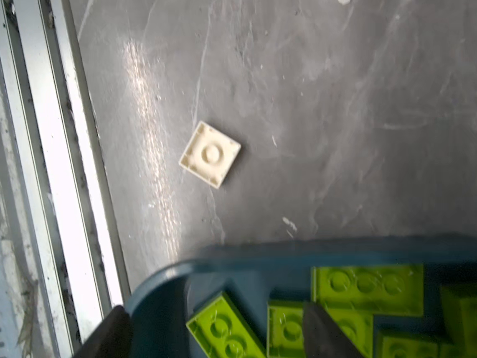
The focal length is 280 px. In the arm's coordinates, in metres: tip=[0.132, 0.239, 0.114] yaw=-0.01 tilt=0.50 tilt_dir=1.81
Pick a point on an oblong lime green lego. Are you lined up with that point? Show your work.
Oblong lime green lego: pixel (221, 331)
Going straight down, the gripper lands at: (228, 236)
Gap right in the image ≈ -0.004 m
Gap up in the image ≈ -0.057 m
Image right, in the arm's axes = (cos(yaw), sin(yaw)) = (cos(-0.01), sin(-0.01)) = (1.000, -0.010)
Image up, in the arm's axes = (-sin(yaw), cos(yaw)) = (0.010, 1.000)
Move = gap right · image right + gap up · image up = -0.004 · (1.000, -0.010) + (-0.057) · (0.010, 1.000) = (-0.005, -0.057) m
New position = tip + move = (0.132, 0.239) + (-0.005, -0.057) = (0.127, 0.182) m
Distance to move = √((-0.005)² + (-0.057)²) = 0.057 m
Lined up (within 0.02 m)? 0.057 ≥ 0.02, so no
